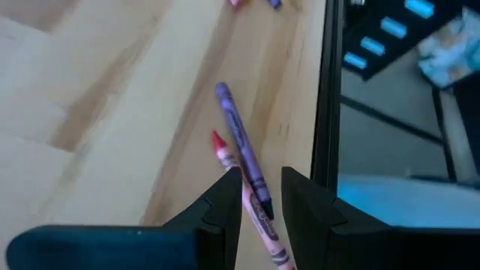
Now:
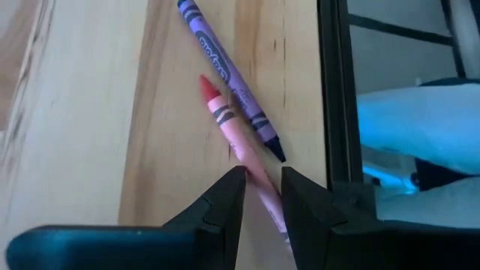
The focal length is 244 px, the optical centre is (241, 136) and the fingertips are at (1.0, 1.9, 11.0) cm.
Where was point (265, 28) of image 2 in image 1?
[276, 113]
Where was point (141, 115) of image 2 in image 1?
[171, 161]
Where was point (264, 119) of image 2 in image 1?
[262, 183]
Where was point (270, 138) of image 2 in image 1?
[264, 198]
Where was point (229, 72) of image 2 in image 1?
[243, 141]
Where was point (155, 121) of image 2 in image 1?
[180, 168]
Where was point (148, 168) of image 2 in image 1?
[166, 203]
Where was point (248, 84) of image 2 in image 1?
[255, 154]
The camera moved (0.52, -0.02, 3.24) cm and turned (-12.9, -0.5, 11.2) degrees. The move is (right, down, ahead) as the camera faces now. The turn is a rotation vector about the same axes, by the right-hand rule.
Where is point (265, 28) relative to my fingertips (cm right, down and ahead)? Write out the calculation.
In image 1: (276, 113)
Lens distortion: small
Corrected for the turn = (276, 113) rotated by (12.9, 0.5, -11.2) degrees = (269, 49)
Shift in y = 49 - 28 = 21 px
Pixels from centre = 49 - 136 = -87 px
Depth = (focal length * move down - pixels from centre * move ahead) / shift = (244 * (-0.02) - (-87) * 3.24) / 21 = (-4.88 - (-281.88)) / 21 = 277 / 21 = 13.2 cm
Right of the camera = (x - centre x) * depth / focal length = (265 - 241) * 13.2 / 244 = 1.3 cm
Down from the camera = (y - centre y) * depth / focal length = (28 - 136) * 13.2 / 244 = -5.8 cm
Offset = (right, down, depth) - fingertips = (1.3, -5.8, 13.2) - (1.0, 1.9, 11.0) = (0.3, -7.7, 2.2) cm
Between the fingers? no
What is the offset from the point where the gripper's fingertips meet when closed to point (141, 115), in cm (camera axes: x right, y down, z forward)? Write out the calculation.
In image 1: (171, 161)
Lens distortion: small
Corrected for the turn = (171, 161) rotated by (12.9, 0.5, -11.2) degrees = (174, 119)
Shift in x = 174 - 141 = 33 px
Pixels from centre = 174 - 241 = -67 px
Depth = (focal length * move right - pixels from centre * move ahead) / shift = (244 * 0.52 - (-67) * 3.24) / 33 = (126.88 - (-217.08)) / 33 = 343.96 / 33 = 10.4 cm
Right of the camera = (x - centre x) * depth / focal length = (141 - 241) * 10.4 / 244 = -4.3 cm
Down from the camera = (y - centre y) * depth / focal length = (115 - 136) * 10.4 / 244 = -0.9 cm
Offset = (right, down, depth) - fingertips = (-4.3, -0.9, 10.4) - (1.0, 1.9, 11.0) = (-5.3, -2.8, -0.6) cm
Between the fingers? no
